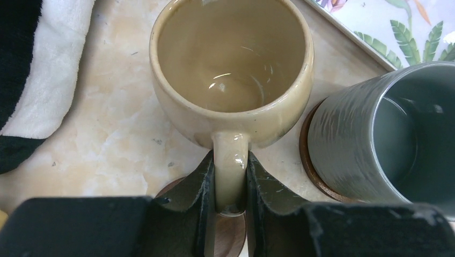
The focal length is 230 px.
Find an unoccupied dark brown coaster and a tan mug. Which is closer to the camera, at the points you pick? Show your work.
Unoccupied dark brown coaster: at (229, 226), depth ≈ 20.4 cm
Tan mug: at (233, 52), depth ≈ 17.7 cm
Comparison: 17.7 < 20.4
Closer to the camera: tan mug
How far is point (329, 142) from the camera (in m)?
0.169
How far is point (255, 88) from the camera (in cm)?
19.0
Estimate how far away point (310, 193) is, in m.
0.214
